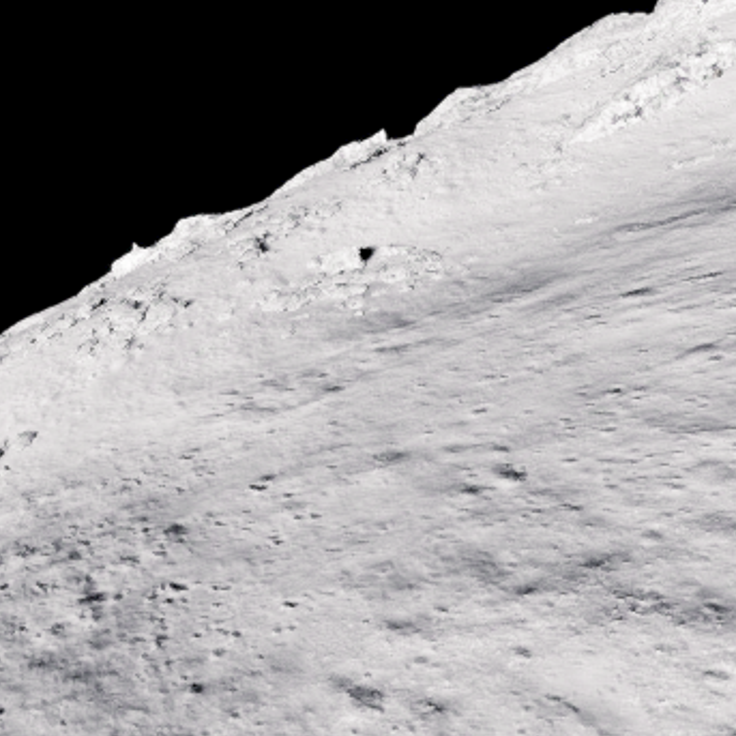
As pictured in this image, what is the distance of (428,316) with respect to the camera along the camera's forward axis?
30.4 m

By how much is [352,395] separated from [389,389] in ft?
5.34

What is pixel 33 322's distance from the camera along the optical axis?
6064 centimetres

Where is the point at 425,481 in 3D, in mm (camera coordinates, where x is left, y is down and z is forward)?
(-1441, 2771, 16498)

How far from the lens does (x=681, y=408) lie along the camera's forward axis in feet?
48.8

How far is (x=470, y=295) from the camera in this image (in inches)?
1221

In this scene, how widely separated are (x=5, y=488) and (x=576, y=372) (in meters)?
26.3

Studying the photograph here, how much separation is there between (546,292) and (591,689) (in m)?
19.2

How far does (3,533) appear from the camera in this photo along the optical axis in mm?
26535

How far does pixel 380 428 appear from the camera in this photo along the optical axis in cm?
2056

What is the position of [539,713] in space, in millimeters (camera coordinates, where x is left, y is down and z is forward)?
(-2460, 4925, 9510)

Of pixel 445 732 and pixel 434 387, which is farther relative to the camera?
pixel 434 387

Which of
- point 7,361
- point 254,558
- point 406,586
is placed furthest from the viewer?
point 7,361

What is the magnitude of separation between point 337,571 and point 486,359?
1007 cm

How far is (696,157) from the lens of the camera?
3626 cm

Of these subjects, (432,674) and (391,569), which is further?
(391,569)

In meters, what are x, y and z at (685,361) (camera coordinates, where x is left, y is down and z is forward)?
(-7.91, -0.15, 16.61)

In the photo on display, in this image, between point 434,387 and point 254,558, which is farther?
point 434,387

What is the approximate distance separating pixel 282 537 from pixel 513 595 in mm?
6774

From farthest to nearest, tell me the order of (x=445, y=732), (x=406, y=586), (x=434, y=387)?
(x=434, y=387) > (x=406, y=586) > (x=445, y=732)

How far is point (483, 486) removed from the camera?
15300mm

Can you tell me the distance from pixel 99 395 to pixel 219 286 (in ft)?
33.2

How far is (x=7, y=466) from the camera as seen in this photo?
1336 inches
